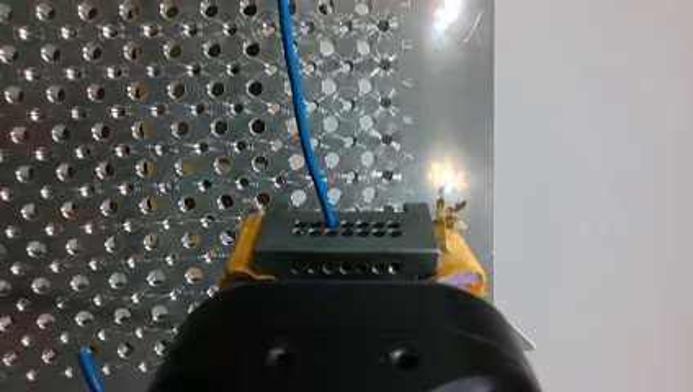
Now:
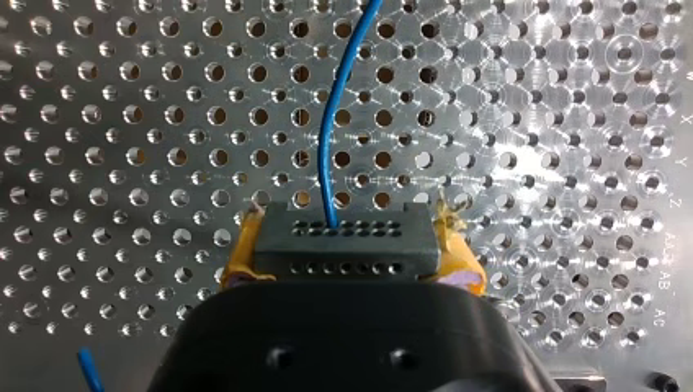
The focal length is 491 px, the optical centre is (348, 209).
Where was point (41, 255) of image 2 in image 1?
out of view
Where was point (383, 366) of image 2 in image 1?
on the gripper
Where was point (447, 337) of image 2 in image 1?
on the gripper
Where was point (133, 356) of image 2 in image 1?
out of view
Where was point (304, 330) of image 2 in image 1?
on the gripper
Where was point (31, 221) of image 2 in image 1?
out of view
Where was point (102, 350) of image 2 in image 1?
out of view
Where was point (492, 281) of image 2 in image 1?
hidden
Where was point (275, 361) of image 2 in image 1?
on the gripper
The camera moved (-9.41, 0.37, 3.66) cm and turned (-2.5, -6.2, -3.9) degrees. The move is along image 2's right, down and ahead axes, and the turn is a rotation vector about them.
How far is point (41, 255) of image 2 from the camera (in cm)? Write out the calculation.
In image 1: out of view, so can't triangulate
Estimated depth ≈ 25.2 cm
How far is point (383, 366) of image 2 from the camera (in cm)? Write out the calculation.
In image 1: it moves with the camera, so can't triangulate
Estimated depth ≈ 7.2 cm
